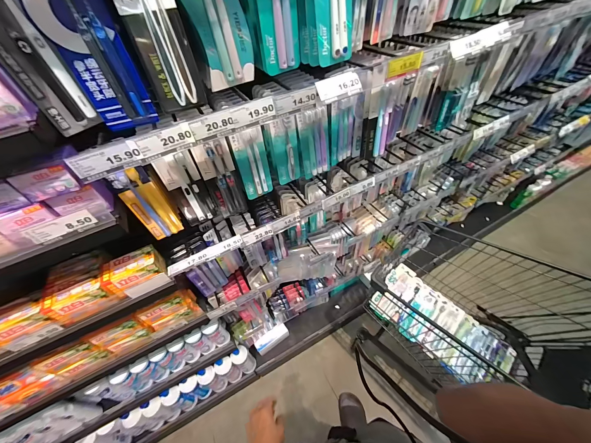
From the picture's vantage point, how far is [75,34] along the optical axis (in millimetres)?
318

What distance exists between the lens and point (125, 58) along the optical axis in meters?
0.345

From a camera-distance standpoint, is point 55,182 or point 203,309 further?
point 203,309

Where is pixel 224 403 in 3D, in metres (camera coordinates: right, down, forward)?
(-0.347, 0.894, 1.239)

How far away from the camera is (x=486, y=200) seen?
166.3cm

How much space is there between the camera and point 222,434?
3.861 feet

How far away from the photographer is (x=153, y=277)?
594 mm

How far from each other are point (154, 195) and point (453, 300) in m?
1.208

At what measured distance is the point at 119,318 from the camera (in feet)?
2.054

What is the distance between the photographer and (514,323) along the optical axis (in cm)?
100.0

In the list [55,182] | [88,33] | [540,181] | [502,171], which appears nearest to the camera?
[88,33]

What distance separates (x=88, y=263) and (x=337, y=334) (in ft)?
4.071

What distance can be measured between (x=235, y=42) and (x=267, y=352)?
1263 millimetres

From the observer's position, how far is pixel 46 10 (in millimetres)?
296

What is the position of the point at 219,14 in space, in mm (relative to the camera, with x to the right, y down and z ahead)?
(-114, -307, 375)

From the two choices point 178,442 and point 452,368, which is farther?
point 178,442

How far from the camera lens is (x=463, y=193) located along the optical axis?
1442 millimetres

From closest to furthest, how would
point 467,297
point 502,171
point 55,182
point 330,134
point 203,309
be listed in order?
point 55,182, point 330,134, point 203,309, point 467,297, point 502,171

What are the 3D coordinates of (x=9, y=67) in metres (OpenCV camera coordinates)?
(-0.346, -0.186, 0.306)

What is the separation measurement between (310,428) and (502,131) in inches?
63.72

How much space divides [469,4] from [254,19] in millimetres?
510

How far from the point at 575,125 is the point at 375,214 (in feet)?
3.868
